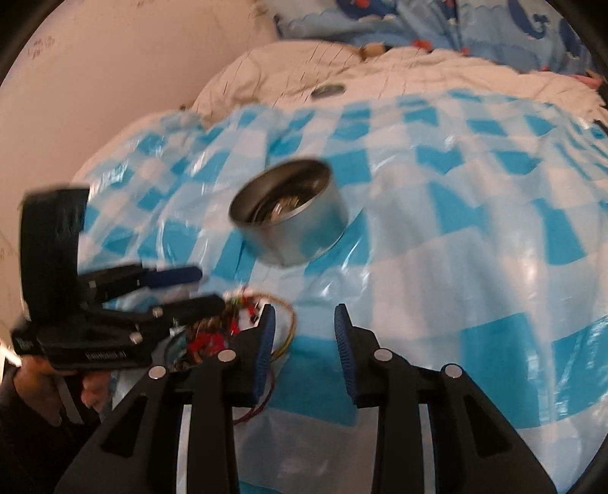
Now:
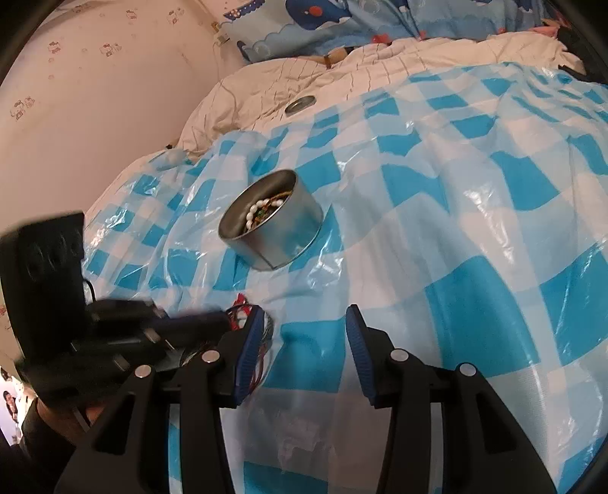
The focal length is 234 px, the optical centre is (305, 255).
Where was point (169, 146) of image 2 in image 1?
[183, 107]
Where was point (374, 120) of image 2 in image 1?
[413, 127]
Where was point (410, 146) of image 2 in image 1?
[450, 166]
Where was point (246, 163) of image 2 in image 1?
[266, 141]
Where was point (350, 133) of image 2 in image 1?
[385, 134]
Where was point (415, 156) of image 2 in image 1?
[456, 178]
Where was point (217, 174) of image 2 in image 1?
[232, 146]
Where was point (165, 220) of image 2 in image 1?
[166, 185]
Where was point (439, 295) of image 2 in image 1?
[472, 341]
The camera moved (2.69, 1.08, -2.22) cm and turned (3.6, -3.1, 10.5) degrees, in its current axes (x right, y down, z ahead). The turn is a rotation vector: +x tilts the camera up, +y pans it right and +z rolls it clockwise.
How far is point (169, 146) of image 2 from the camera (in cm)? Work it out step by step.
Match in image 1: (183, 107)
Lens distortion: too large to triangulate
Depth ≈ 77.5 cm
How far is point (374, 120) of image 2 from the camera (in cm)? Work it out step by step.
Match in image 1: (413, 127)
Lens distortion: too large to triangulate
Depth ≈ 26.5 cm
